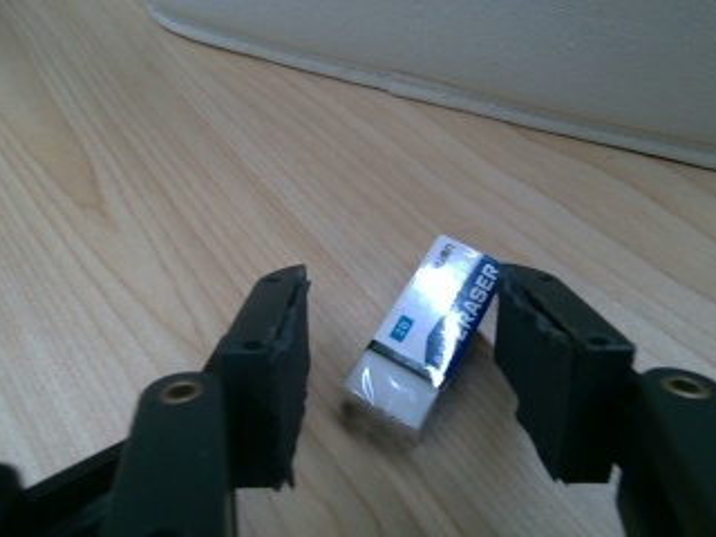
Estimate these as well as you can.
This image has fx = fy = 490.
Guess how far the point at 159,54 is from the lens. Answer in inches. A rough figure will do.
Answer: 6 in
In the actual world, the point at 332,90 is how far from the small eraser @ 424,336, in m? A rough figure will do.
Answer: 0.09 m
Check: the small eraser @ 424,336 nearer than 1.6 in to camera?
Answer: No
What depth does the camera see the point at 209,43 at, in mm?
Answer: 164 mm
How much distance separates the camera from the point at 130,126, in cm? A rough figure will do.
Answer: 15 cm
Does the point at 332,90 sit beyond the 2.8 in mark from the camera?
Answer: Yes
